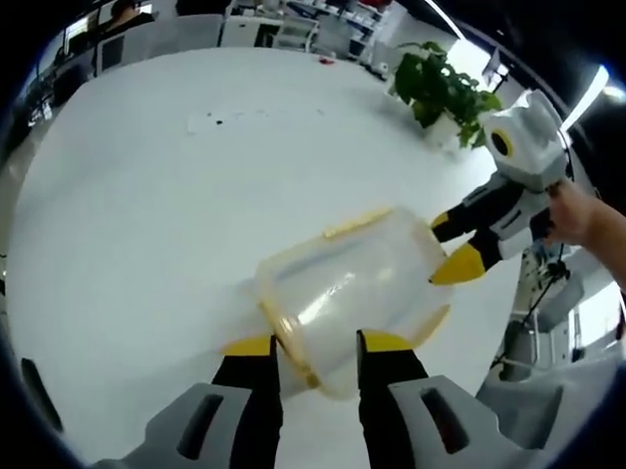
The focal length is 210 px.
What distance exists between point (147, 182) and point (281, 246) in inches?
7.35

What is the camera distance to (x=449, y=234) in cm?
19.6

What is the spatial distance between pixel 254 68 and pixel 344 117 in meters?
0.312

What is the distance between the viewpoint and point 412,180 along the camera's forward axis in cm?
37.1

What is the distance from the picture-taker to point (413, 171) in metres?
0.393

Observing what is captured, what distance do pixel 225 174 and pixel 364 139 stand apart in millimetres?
281

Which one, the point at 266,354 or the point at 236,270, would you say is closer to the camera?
the point at 266,354

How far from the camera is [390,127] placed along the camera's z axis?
472 millimetres

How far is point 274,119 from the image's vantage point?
1.062ft

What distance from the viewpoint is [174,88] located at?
0.300m

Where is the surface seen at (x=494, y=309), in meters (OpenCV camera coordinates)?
(0.367, 0.152, 0.290)

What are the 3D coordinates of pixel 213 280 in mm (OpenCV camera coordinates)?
(-91, 42, 176)

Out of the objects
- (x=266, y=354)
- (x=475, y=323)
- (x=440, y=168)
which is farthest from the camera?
(x=440, y=168)

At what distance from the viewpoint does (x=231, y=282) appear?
0.593 ft

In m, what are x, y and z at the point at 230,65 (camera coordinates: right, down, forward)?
(-0.236, -0.476, 0.420)

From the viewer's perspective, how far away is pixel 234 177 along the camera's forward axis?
0.238 m

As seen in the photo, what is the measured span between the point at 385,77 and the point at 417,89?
0.527m

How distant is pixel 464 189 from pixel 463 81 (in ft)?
1.068

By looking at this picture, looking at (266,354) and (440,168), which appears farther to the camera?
(440,168)

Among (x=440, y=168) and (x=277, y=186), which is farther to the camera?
(x=440, y=168)

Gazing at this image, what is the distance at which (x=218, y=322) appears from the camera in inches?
6.28

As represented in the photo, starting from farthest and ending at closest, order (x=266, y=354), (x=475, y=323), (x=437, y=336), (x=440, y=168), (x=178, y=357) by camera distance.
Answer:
(x=440, y=168), (x=475, y=323), (x=437, y=336), (x=178, y=357), (x=266, y=354)

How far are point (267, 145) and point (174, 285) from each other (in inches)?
8.74
